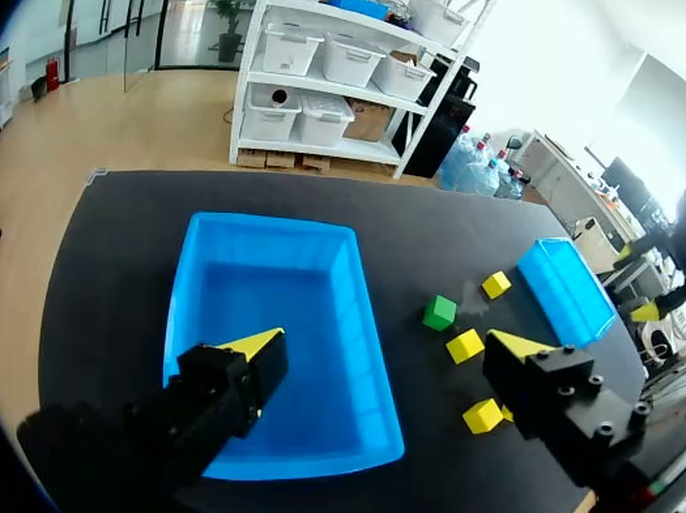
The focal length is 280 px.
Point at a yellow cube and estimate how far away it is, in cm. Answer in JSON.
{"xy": [467, 345], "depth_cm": 29.8}
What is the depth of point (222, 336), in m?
0.221
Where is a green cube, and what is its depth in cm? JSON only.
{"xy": [441, 312], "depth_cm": 31.8}
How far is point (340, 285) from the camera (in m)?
0.277
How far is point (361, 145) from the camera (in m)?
1.708
